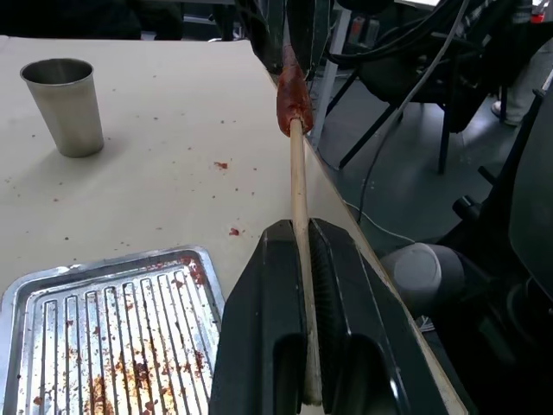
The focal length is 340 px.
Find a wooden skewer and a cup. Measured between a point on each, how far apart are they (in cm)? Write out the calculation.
Wooden skewer: pixel (300, 207), depth ≈ 9.9 cm
Cup: pixel (62, 105), depth ≈ 31.5 cm
Difference across the image ≈ 22.5 cm
Depth difference = 31.5 - 9.9 = 21.6 cm
Straight-line distance = √(difference across the image² + depth difference²) = √(22.5² + 21.6²) = 31.2 cm
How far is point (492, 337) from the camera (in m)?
0.350
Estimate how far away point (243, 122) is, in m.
0.422
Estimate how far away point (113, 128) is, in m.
0.390
